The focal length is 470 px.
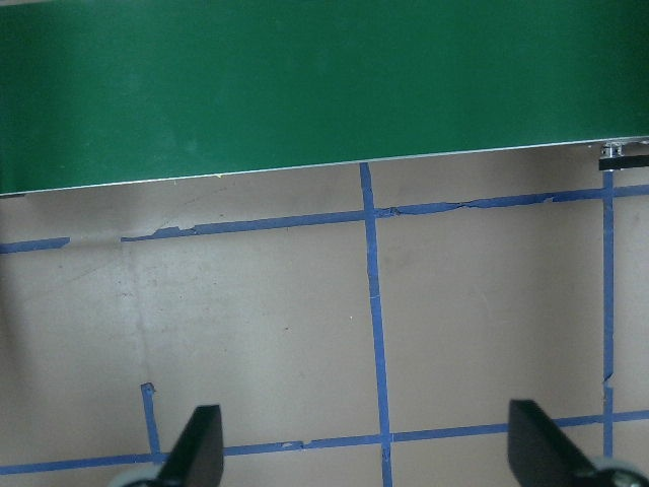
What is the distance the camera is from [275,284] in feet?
1.578

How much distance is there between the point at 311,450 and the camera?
507 millimetres

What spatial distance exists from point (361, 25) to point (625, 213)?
32.3 centimetres

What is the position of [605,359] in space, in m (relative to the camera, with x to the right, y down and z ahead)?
(0.293, 0.124, 0.494)

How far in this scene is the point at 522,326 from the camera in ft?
1.602

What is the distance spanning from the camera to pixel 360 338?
489 mm

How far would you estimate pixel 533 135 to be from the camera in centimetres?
38.8

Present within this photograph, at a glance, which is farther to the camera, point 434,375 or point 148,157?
point 434,375

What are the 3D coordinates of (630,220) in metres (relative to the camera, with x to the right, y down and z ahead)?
(0.305, -0.022, 0.473)

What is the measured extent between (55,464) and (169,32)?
1.518ft

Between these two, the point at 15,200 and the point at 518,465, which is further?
the point at 15,200

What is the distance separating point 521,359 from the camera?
19.43 inches

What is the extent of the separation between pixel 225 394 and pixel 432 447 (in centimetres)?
23.0

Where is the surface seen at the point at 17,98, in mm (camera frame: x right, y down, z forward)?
(-258, -119, 388)

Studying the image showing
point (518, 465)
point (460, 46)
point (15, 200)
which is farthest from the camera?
point (15, 200)

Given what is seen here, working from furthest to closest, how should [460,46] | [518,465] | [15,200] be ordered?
[15,200] > [460,46] > [518,465]

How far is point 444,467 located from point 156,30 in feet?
1.677

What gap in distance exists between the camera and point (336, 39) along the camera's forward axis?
1.247 ft

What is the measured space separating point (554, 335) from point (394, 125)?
0.284 meters

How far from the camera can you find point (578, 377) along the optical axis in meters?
0.497

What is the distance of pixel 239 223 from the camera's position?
0.472 meters

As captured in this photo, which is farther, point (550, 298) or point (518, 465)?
point (550, 298)

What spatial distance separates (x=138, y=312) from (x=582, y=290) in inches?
18.07
